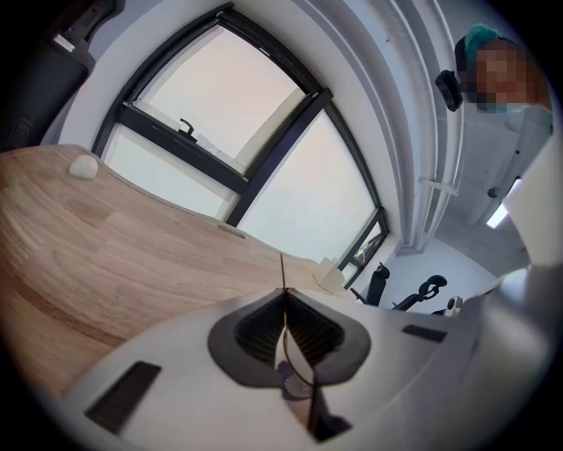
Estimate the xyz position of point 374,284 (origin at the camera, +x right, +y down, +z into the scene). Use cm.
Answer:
(111.6, 72.3, 134.4)

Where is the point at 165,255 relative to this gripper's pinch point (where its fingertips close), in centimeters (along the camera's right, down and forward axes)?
(-20.1, -0.3, 6.6)

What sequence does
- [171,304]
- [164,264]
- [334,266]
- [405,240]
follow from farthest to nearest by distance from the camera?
[405,240]
[334,266]
[164,264]
[171,304]

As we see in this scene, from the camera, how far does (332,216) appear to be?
4.150 feet

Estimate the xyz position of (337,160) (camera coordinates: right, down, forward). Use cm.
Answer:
(46.3, -54.4, 100.5)

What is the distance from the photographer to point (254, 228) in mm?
935

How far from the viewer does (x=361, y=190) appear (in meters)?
1.32

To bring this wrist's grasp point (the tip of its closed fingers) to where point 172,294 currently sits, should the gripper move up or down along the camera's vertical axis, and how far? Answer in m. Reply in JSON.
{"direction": "down", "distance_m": 0.038}

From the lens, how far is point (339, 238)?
1481 mm

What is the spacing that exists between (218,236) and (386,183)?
60.05 inches

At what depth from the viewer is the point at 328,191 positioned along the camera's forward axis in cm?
110.3

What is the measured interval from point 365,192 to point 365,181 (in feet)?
0.45

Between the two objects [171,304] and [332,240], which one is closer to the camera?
[171,304]

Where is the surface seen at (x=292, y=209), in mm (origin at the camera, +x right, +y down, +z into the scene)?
(79, -125, 1011)

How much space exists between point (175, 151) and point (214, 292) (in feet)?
2.23

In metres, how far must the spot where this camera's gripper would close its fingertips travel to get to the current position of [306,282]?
0.40

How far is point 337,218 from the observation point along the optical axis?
1305mm

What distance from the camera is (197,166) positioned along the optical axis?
56.3 cm

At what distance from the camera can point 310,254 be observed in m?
1.36

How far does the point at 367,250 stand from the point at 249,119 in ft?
8.65

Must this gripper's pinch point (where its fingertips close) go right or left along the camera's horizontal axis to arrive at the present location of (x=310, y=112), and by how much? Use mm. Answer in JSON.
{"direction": "right", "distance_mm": 164}

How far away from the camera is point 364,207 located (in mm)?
1465

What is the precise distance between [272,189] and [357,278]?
2.37 metres

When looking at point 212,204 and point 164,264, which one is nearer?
point 164,264

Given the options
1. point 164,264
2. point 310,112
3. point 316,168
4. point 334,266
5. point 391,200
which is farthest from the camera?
point 391,200

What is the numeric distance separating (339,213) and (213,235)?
48.41 inches

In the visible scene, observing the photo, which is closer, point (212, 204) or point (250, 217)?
point (212, 204)
